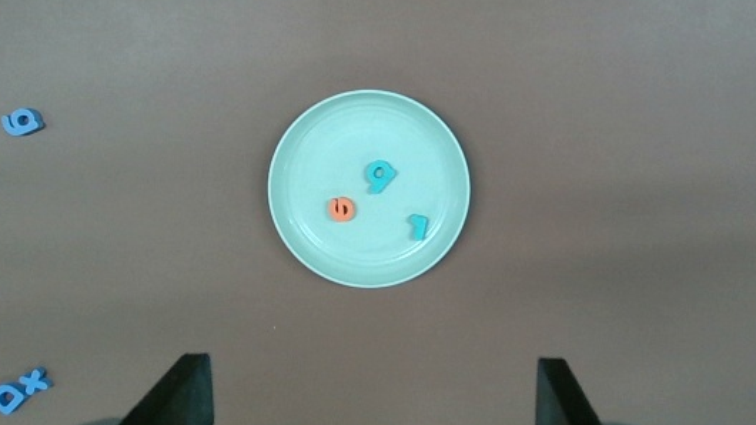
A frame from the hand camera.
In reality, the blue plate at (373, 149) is 0.198 metres wide.
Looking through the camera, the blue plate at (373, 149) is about 0.557 metres away.
